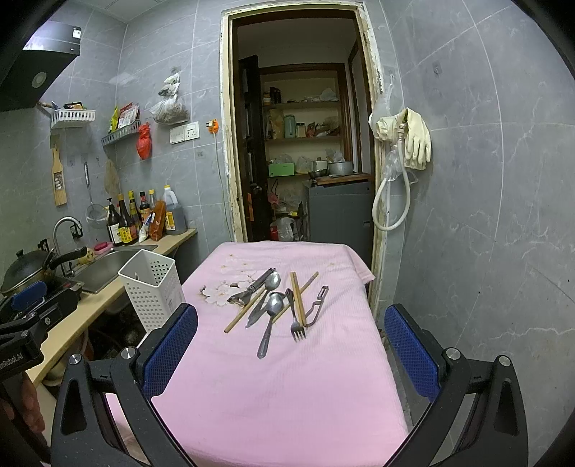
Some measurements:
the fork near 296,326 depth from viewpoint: 41 cm
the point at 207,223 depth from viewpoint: 107 cm
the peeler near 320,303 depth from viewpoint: 47 cm
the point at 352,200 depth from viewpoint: 134 cm
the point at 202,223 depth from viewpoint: 107 cm
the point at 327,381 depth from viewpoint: 28 cm
